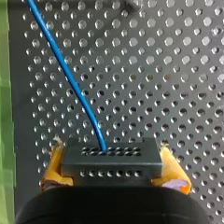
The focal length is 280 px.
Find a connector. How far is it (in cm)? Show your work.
Location: (111, 156)
Opposite edges: (61, 161), (160, 161)
Size in pixels = 160 - 61 = 99 px
Actual size ≈ 4.0 cm
Depth = focal length * actual size / size in pixels = 280 * 4.0 / 99 = 11.3 cm
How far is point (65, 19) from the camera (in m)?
0.333
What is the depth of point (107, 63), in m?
0.337
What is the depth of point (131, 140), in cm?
36.5
